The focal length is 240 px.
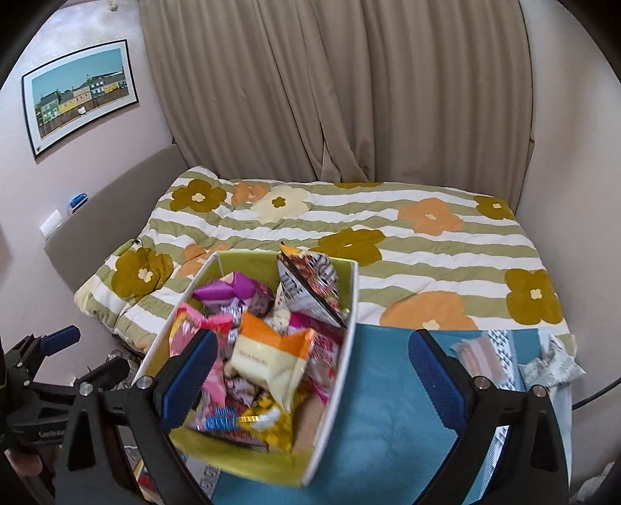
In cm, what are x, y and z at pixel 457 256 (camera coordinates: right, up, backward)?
(50.4, 3.0, -70.5)

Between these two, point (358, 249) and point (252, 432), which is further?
point (358, 249)

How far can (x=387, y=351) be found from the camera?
13.66 inches

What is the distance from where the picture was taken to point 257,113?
110.3 centimetres

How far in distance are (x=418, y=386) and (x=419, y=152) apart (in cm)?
113.2

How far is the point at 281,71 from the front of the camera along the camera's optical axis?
2.866ft

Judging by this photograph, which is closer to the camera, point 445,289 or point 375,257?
point 445,289

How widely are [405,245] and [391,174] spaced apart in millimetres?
584

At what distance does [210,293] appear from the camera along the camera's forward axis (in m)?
0.323

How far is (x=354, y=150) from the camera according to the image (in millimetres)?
1116

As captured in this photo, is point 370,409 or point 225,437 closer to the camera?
point 225,437

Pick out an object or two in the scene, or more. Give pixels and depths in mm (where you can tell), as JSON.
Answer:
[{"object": "teal cloth", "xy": [380, 408], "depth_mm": 281}, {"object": "bed", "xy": [388, 241], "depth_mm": 800}, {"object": "crumpled silver wrapper", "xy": [551, 365]}, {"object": "clear-wrapped pinkish bar", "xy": [477, 357]}]

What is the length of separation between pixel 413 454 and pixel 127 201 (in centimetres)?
143.0

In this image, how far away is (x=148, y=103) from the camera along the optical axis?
3.100 ft

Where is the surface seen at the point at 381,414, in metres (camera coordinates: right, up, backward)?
(0.098, -0.207, -0.274)

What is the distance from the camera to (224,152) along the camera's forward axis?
128.1cm

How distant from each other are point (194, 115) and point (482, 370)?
1.666 meters

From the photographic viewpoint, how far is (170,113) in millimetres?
1061
